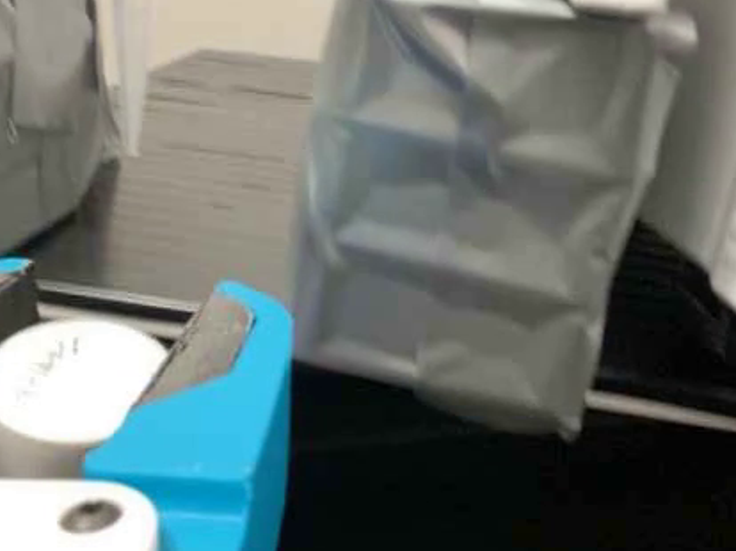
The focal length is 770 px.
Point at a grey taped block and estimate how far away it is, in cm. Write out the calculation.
Position in the image: (484, 217)
Opposite edges: (314, 95), (643, 191)
Apparent size = √((643 - 314)² + (191 - 95)²) = 343 px
Actual size ≈ 8.6 cm
Distance = focal length × actual size / apparent size = 770 × 8.6 / 343 = 19.3 cm
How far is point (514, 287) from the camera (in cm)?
21.0
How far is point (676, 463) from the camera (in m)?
0.309
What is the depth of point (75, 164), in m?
0.323
